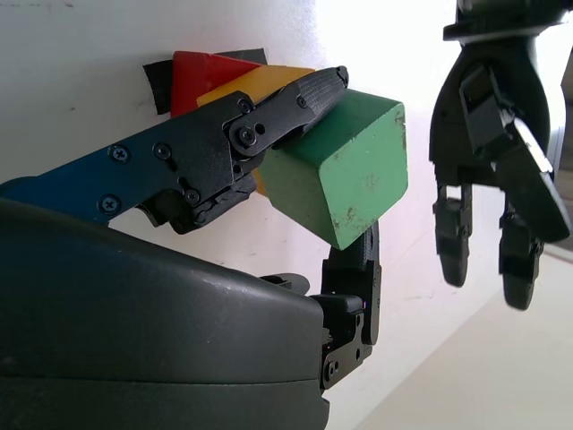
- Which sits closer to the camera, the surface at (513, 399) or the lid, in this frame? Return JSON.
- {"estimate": null}
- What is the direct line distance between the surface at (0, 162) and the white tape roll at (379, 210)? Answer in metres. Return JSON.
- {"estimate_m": null}
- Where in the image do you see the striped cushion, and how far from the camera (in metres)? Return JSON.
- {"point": null, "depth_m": null}
